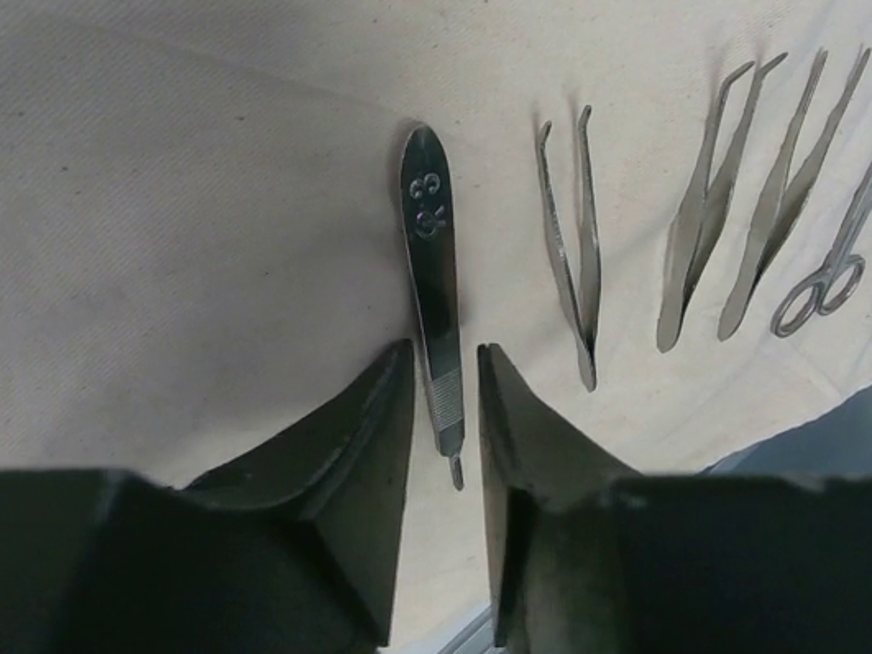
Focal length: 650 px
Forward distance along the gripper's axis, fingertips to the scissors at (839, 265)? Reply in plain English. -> About 83 mm along the axis.
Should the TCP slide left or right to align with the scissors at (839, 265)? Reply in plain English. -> My answer: right.
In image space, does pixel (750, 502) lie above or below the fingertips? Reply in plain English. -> Pixel (750, 502) appears below the fingertips in the picture.
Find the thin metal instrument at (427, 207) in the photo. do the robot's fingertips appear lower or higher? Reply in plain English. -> The robot's fingertips are lower in the photo.
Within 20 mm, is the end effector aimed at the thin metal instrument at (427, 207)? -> No
